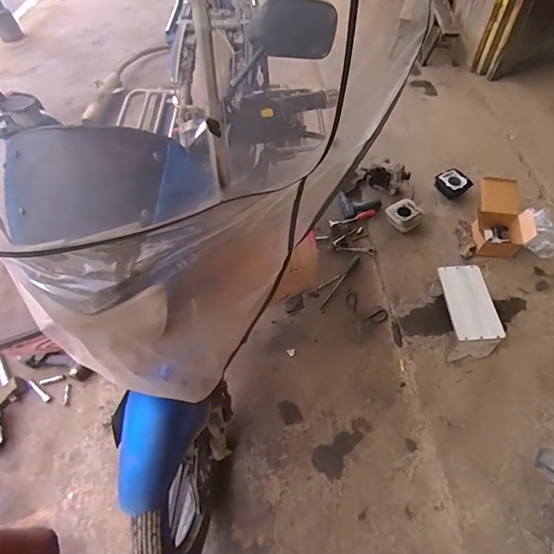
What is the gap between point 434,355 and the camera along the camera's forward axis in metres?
1.528

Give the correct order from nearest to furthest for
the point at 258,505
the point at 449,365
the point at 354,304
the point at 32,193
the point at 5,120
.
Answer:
the point at 32,193, the point at 5,120, the point at 258,505, the point at 449,365, the point at 354,304

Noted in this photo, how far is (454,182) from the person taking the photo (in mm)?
1899

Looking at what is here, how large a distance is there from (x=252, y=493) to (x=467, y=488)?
0.692 m

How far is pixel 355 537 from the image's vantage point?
1.271m

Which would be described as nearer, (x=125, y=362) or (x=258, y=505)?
(x=125, y=362)

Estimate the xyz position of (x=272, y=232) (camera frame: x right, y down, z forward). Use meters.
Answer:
(-0.007, -0.078, 0.704)

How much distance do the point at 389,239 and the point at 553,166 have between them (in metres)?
1.065

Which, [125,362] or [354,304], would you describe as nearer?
[125,362]

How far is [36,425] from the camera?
1518 millimetres

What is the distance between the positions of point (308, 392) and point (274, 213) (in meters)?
0.998

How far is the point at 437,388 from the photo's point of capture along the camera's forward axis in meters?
1.455

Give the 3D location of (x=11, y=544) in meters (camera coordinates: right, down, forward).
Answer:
(-0.350, 0.354, 0.585)

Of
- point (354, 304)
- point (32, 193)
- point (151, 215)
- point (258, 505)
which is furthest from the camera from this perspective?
point (354, 304)

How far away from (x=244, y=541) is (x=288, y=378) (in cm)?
51.5

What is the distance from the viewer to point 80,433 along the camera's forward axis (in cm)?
146.3

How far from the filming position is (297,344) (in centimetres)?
161.8

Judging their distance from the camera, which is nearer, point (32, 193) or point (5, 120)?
point (32, 193)

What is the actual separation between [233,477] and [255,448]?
0.107 m

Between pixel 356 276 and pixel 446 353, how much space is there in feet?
1.575

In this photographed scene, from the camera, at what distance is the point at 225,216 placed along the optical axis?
0.617m

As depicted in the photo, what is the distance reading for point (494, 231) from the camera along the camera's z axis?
174.3 centimetres

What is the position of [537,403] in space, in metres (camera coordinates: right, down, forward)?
(0.923, 0.448, 1.379)
